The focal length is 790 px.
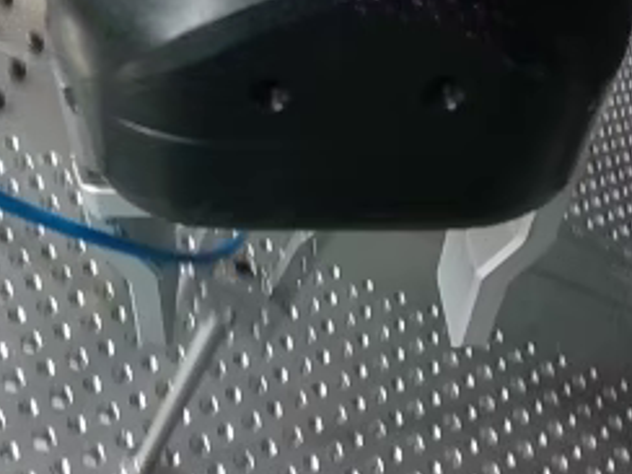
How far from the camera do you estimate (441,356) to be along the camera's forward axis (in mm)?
416

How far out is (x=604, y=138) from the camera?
2.191 ft

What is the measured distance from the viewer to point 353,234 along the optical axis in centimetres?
45.6

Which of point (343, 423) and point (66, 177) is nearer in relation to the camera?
point (343, 423)

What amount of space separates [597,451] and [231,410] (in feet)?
0.653

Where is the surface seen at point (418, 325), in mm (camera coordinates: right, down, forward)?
(55, 47, 426)

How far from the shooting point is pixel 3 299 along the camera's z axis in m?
0.328

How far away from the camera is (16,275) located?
1.114 ft

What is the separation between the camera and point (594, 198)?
0.596 m

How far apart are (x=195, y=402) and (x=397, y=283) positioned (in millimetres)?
152

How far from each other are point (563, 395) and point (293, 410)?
0.165m

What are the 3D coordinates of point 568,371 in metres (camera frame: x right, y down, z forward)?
(0.140, 0.076, 0.451)

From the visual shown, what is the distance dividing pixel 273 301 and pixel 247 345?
32 millimetres

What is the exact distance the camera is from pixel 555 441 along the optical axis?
0.407 m

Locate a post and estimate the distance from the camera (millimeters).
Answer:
(174, 387), 261 millimeters

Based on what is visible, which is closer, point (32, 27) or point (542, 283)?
point (32, 27)

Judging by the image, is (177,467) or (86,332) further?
(86,332)

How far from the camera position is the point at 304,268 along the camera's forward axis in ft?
1.365
